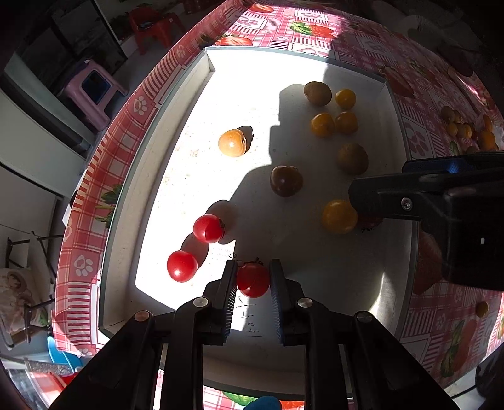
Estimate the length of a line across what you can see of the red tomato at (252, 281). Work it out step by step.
Actual size: about 2.3 cm
Endpoints: (251, 261), (254, 298)
Size in pixels = sqrt((254 - 251)^2 + (298 - 261)^2) = 37 px
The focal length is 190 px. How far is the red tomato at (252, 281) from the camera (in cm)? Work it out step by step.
Depth = focal length * actual size / size in pixels = 190 * 2.3 / 37 = 11.8 cm
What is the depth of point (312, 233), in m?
0.133
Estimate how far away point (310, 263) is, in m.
0.128
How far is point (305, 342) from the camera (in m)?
0.065
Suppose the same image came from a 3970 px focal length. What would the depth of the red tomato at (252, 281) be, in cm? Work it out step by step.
Depth = focal length * actual size / size in pixels = 3970 * 2.3 / 37 = 246.8 cm
